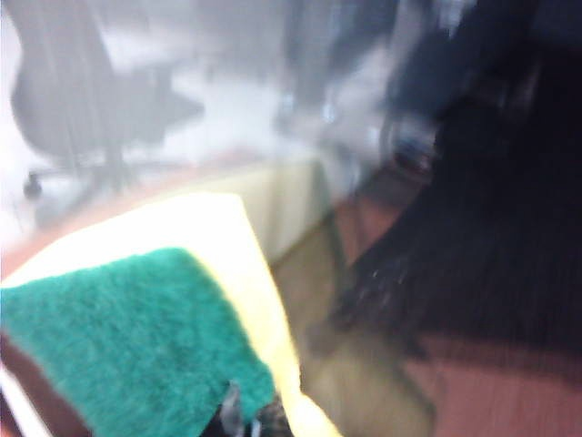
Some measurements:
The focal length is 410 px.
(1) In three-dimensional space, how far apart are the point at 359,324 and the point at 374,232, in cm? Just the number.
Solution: 18.2
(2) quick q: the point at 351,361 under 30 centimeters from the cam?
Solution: No.
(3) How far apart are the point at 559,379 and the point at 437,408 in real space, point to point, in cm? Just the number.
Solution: 16.1
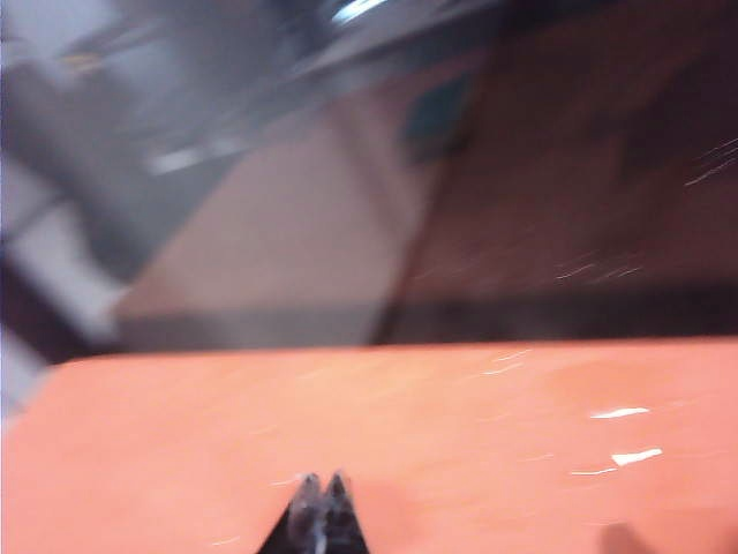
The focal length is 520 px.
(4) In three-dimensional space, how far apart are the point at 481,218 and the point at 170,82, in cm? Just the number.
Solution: 52.5
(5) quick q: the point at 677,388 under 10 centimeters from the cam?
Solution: No.
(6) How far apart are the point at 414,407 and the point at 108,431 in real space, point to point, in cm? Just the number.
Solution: 28.3
